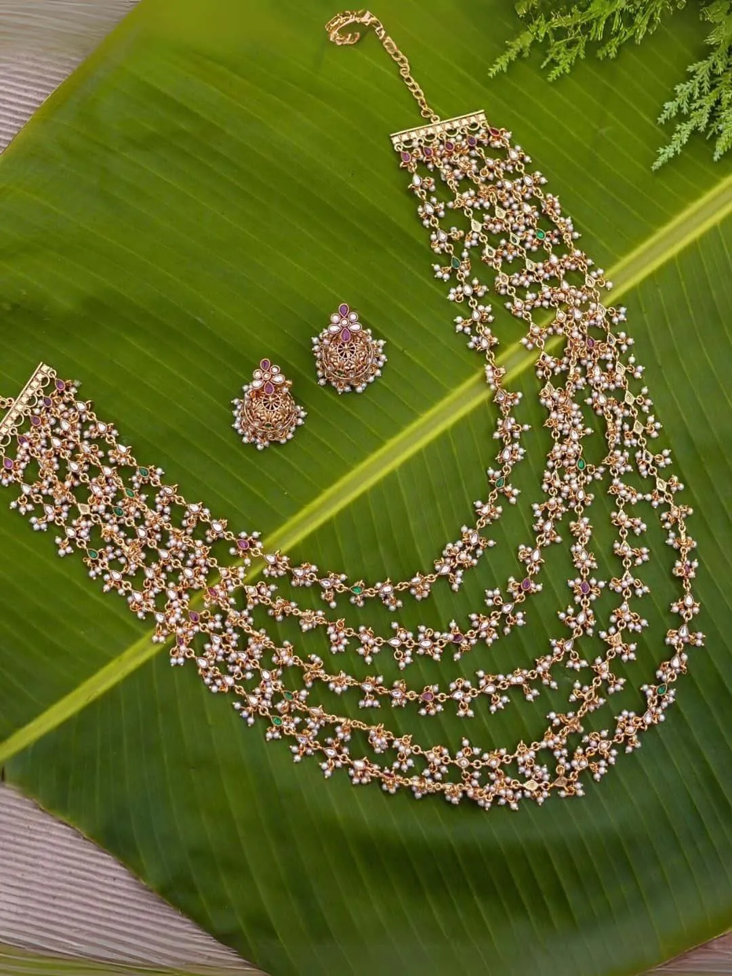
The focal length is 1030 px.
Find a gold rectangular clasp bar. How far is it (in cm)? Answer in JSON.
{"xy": [438, 130], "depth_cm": 36.6}
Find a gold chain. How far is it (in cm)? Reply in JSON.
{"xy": [386, 44], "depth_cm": 36.0}
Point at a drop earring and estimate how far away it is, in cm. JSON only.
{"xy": [348, 352], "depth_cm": 35.4}
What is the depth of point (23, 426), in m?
0.36
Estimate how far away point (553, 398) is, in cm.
36.8
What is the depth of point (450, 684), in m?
0.36
